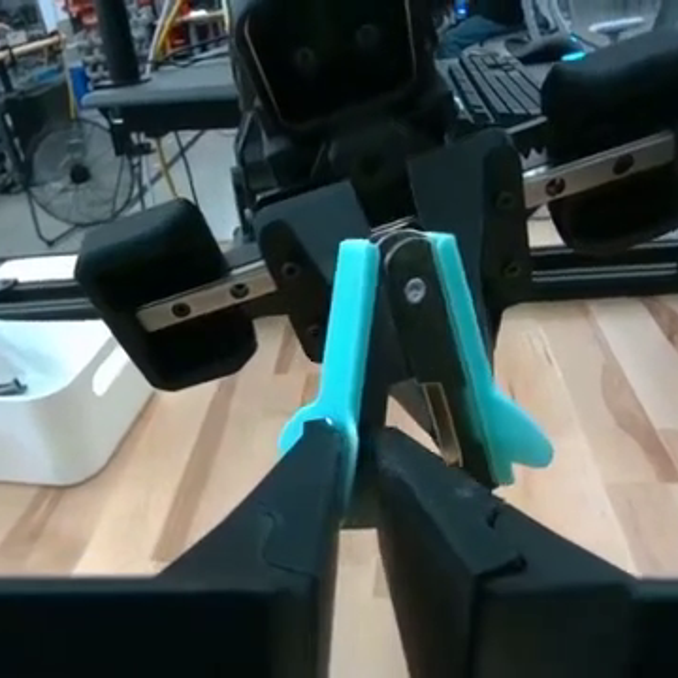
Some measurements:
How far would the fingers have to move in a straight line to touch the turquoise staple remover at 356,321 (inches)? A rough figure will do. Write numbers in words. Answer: One inch.
